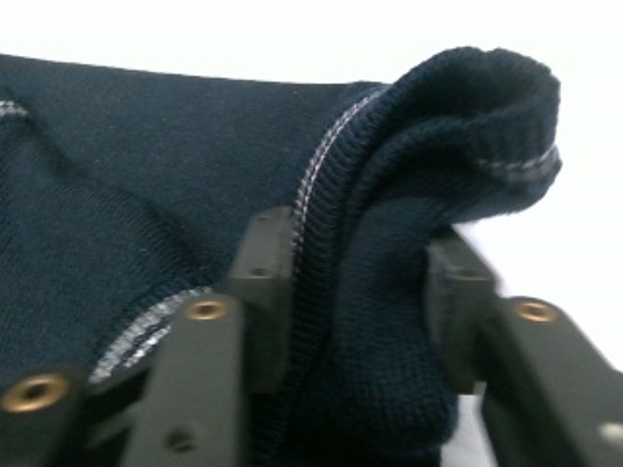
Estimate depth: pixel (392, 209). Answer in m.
0.096 meters
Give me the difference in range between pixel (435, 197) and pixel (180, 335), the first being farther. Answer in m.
0.031 meters
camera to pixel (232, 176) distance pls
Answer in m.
0.154 meters
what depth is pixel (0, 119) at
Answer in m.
0.185 meters
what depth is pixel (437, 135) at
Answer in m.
0.090 meters
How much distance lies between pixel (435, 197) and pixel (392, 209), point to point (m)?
0.010 meters
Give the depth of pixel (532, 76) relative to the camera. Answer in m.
0.087 meters
